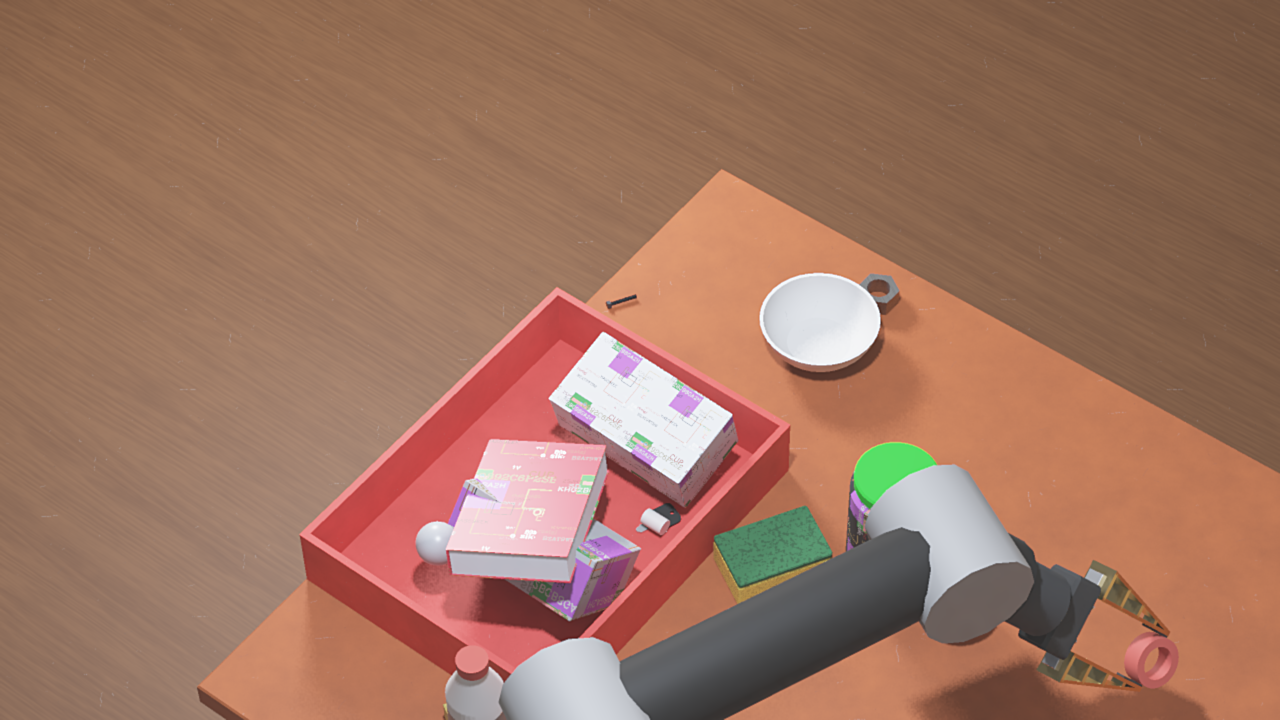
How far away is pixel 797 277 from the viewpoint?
3.285m

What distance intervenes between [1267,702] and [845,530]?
44.7 cm

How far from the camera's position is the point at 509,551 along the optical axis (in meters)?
2.954

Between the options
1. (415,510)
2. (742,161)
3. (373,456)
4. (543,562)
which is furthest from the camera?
(742,161)

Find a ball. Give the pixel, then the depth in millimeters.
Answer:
(434, 543), 3010 millimeters

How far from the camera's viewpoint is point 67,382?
4.063m

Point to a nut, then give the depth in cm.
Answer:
[883, 287], 331.9 cm

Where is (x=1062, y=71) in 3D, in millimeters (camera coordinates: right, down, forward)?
(596, -407, 4402)

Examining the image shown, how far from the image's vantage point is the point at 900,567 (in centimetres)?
265.4

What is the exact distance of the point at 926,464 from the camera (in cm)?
299.2

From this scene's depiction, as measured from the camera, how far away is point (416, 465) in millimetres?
3155

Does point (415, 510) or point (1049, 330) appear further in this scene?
point (1049, 330)

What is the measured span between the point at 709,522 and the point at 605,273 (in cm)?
114.5

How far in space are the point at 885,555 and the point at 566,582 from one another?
412 mm

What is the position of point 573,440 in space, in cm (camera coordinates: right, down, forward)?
(-6.8, 8.3, 320.0)

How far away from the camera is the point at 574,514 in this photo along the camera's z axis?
9.812ft

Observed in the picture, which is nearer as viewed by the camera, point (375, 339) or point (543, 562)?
point (543, 562)

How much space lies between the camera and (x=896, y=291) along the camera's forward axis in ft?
10.826

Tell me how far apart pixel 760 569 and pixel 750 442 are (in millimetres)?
171
